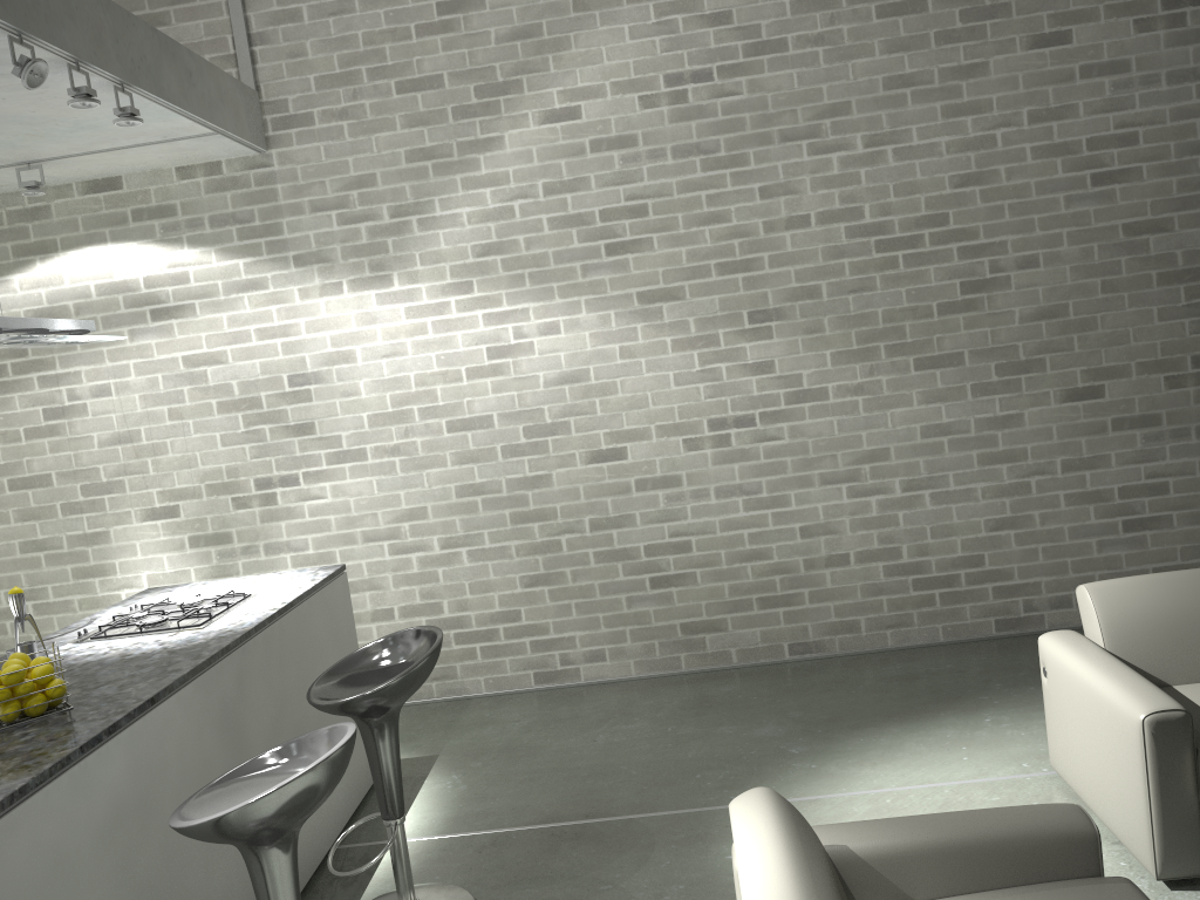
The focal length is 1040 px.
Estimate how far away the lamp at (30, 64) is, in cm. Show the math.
Edges: (7, 36), (47, 77)
Real size ≈ 18.3 cm
Apparent size = √((47 - 7)² + (77 - 36)²) = 57 px
Distance = focal length × real size / apparent size = 1040 × 18.3 / 57 = 333.9 cm
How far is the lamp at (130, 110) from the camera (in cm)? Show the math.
Edges: (124, 86), (124, 126)
Real size ≈ 15.4 cm
Apparent size = 126 - 86 = 40 px
Distance = focal length × real size / apparent size = 1040 × 15.4 / 40 = 400.4 cm
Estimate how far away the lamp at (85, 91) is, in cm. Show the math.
Edges: (77, 63), (77, 108)
Real size ≈ 16.2 cm
Apparent size = 108 - 63 = 45 px
Distance = focal length × real size / apparent size = 1040 × 16.2 / 45 = 374.4 cm
